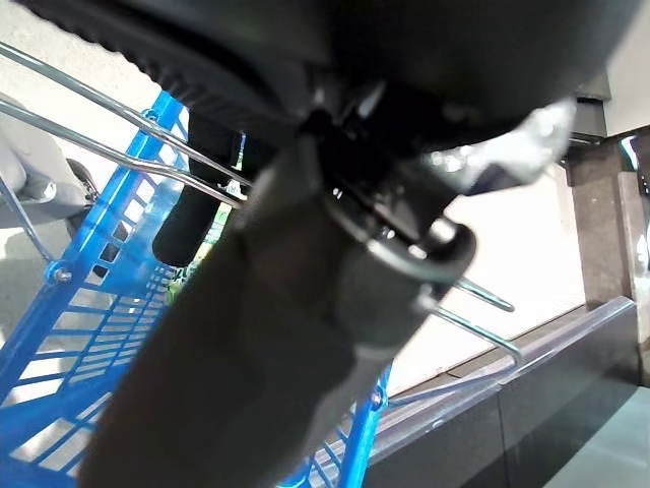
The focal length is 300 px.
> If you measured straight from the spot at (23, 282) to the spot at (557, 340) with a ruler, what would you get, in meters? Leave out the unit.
1.115
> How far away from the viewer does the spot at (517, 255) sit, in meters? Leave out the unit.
0.953
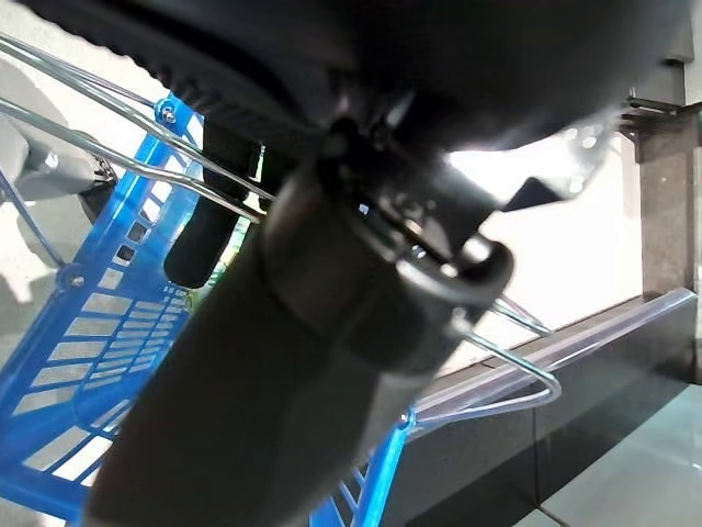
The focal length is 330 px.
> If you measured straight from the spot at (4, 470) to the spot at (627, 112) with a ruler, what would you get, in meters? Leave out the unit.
1.282
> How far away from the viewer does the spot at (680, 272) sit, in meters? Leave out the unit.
1.067
